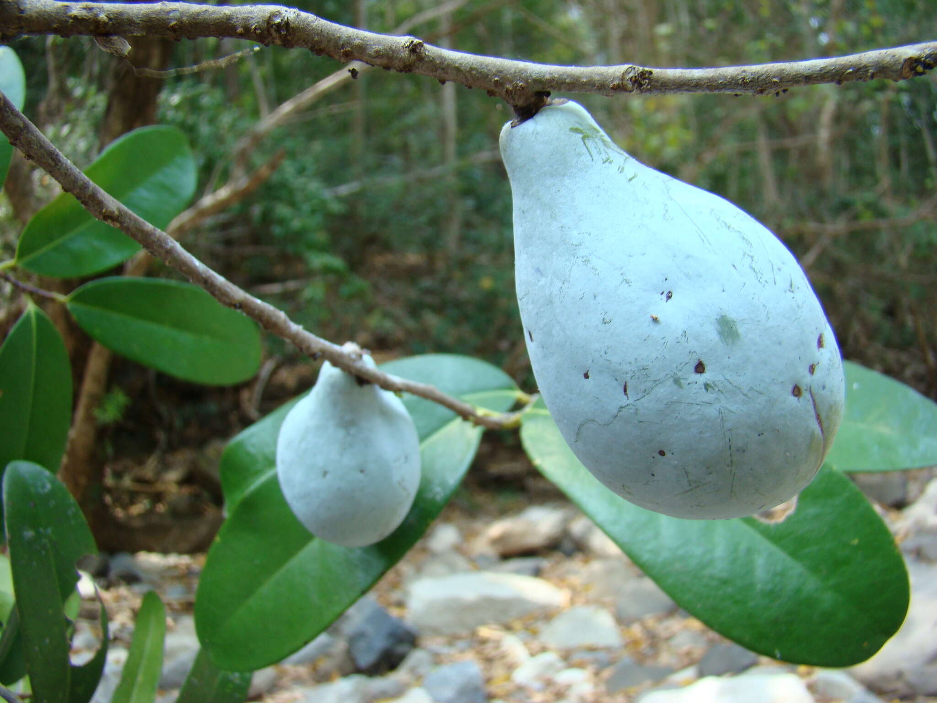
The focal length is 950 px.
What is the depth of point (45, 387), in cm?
26.4
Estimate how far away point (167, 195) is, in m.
0.283
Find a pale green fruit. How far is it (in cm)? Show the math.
Location: (666, 327)
Endpoints: (523, 122), (784, 499)
Span in pixels = √((784 - 523)² + (499 - 122)²) = 459 px
Physical span ≈ 8.5 cm
Depth = focal length · physical span / span in pixels = 950 · 8.5 / 459 = 17.6 cm
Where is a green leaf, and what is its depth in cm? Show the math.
Location: (757, 561)
Endpoints: (524, 446), (903, 618)
Span in pixels = √((903 - 524)² + (618 - 446)²) = 416 px
Physical span ≈ 10.1 cm
Depth = focal length · physical span / span in pixels = 950 · 10.1 / 416 = 23.1 cm
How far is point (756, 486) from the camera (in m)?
0.176
